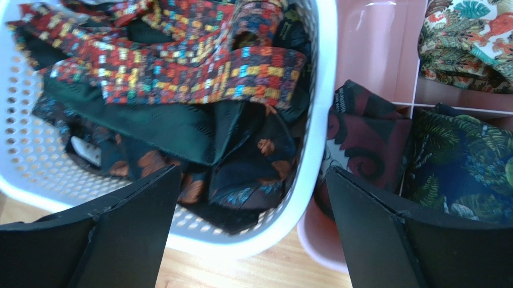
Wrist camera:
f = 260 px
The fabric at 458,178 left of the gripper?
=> no
